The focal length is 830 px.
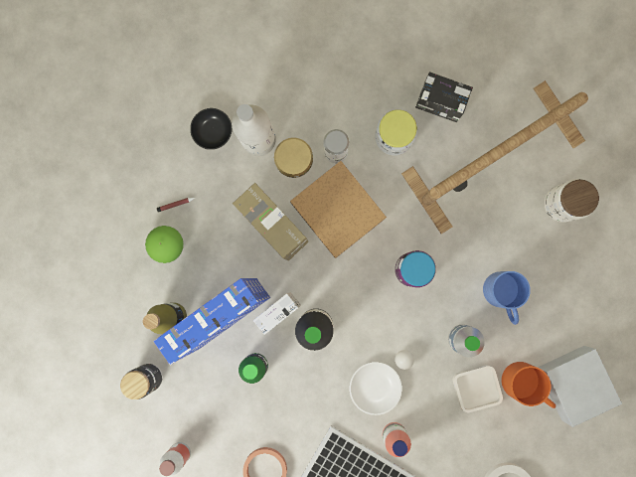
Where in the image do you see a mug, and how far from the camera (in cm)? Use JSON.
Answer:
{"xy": [507, 292], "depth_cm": 181.1}

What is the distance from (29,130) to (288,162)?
588 millimetres

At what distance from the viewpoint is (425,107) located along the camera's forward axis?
180.2 centimetres

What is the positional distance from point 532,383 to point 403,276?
0.390 meters

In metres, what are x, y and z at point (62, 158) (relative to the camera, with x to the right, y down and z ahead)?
(-0.570, -0.178, 1.845)

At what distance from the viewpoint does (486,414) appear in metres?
1.803

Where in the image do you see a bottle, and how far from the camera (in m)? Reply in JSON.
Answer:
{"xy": [174, 459], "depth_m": 1.687}

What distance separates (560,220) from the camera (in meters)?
1.784

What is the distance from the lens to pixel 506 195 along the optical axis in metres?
1.825

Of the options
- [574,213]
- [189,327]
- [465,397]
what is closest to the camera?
[189,327]

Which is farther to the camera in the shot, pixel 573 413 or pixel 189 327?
pixel 573 413

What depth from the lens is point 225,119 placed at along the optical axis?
6.000ft

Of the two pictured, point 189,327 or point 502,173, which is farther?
point 502,173

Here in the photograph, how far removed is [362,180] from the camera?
1832 millimetres

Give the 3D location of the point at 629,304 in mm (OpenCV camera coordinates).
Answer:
(681, 145, 1810)

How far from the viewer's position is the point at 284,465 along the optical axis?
5.843ft

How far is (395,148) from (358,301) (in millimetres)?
345

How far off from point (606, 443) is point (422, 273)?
56.6 centimetres

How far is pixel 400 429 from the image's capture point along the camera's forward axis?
172.0 cm
